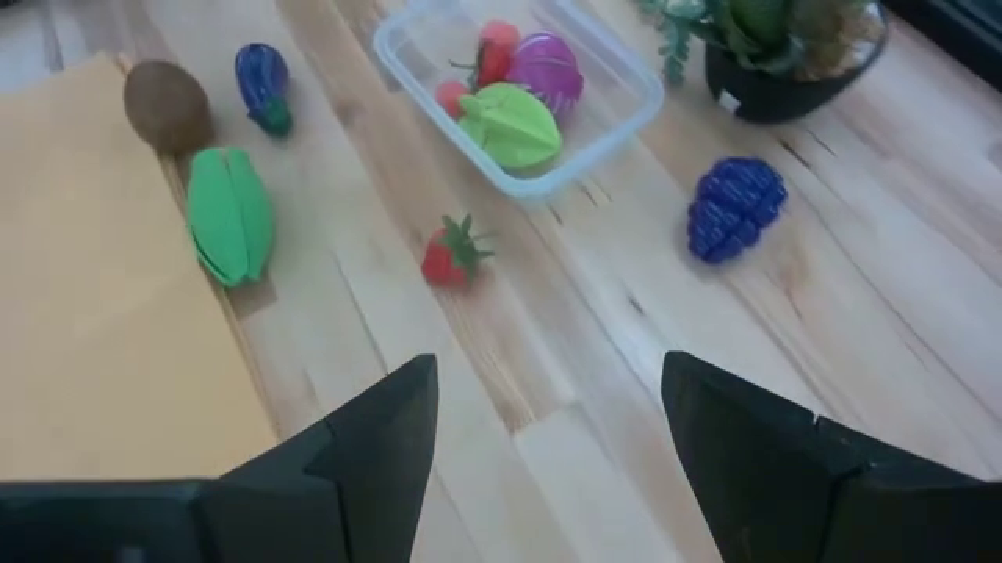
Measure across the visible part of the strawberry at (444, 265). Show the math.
Real span ≈ 3.9 cm
Opposite edges: (431, 283), (469, 234)
Span in pixels = √((469 - 431)² + (283 - 234)²) = 62 px
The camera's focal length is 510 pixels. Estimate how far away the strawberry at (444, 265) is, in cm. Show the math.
Distance = focal length × real span / span in pixels = 510 × 3.9 / 62 = 32.1 cm
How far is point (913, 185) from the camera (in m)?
0.32
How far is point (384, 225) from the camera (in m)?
0.34
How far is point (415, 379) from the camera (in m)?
0.09
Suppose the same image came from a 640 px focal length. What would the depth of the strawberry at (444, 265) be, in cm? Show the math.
Distance = focal length × real span / span in pixels = 640 × 3.9 / 62 = 40.3 cm
